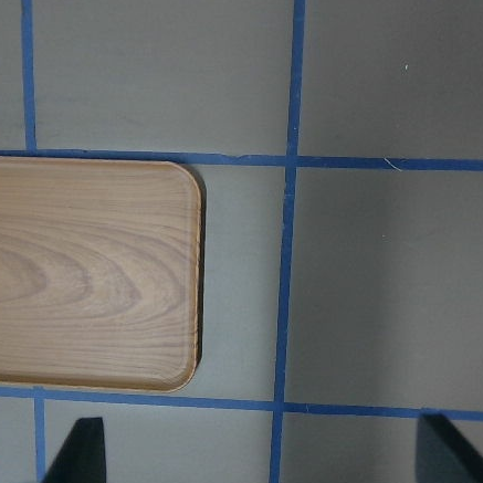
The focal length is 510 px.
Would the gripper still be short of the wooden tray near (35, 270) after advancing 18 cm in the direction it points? Yes
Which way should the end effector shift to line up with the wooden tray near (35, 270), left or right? Left
